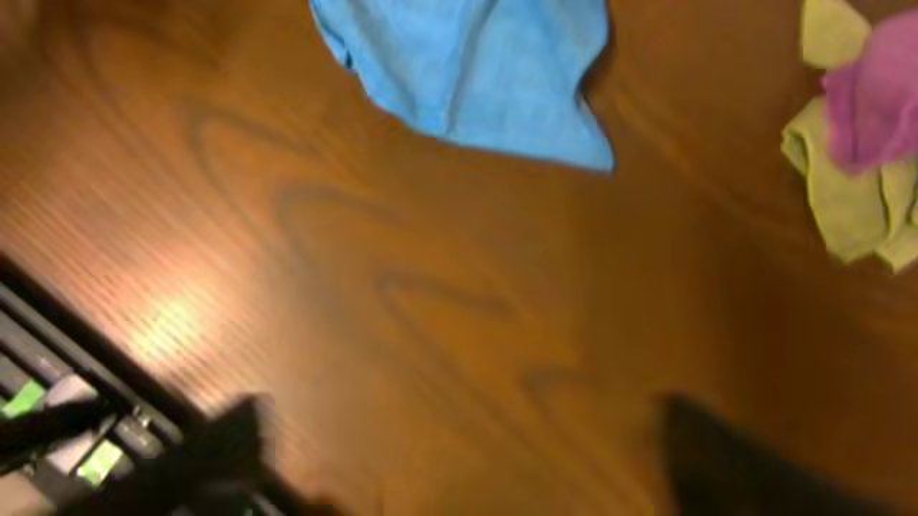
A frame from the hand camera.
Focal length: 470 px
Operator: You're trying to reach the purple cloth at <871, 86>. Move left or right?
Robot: right
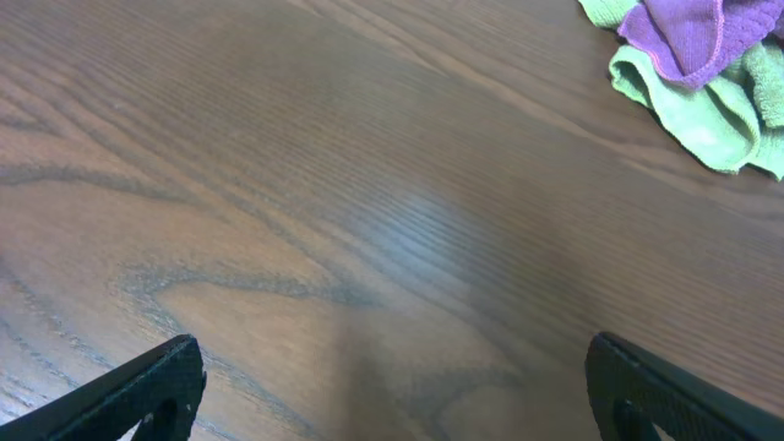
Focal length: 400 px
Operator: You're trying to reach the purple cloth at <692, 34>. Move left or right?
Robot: right
